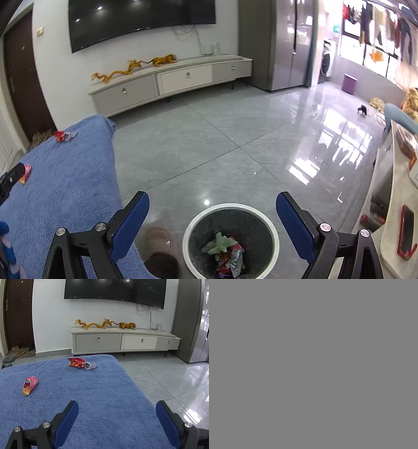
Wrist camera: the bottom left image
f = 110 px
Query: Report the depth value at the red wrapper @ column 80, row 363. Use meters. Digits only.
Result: 0.401
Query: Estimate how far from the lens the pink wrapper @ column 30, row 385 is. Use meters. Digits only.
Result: 0.290
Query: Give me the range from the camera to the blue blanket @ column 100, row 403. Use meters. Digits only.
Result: 0.274
